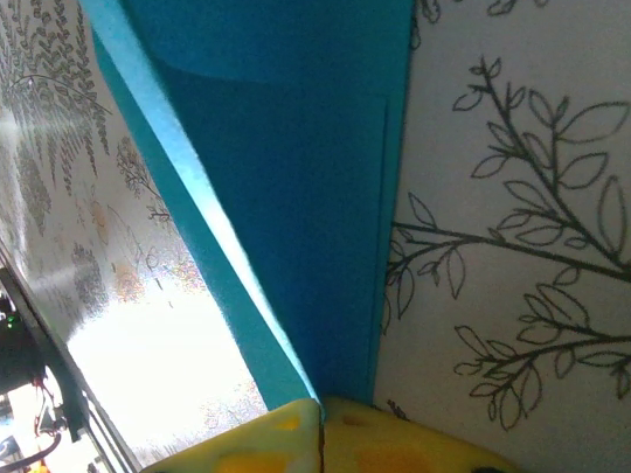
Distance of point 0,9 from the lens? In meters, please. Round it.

0.21 meters

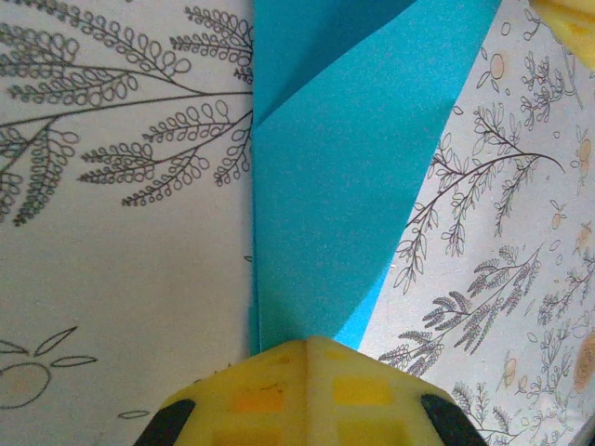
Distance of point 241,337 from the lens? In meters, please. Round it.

0.08 meters

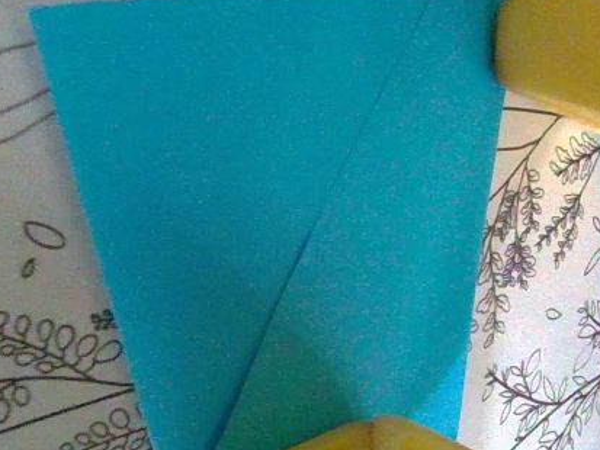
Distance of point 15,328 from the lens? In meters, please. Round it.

0.07 meters

